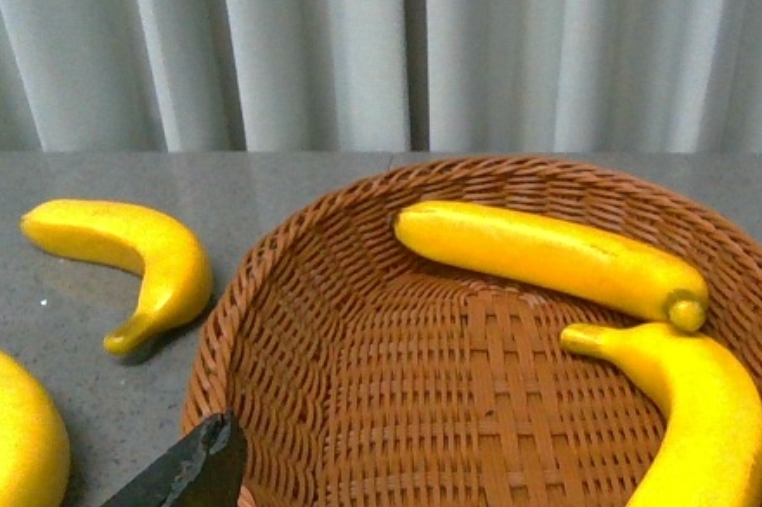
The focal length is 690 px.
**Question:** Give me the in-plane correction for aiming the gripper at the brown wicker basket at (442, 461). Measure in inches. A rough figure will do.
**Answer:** left 0, down 6

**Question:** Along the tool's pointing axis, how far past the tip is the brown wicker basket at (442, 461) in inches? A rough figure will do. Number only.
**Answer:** 5

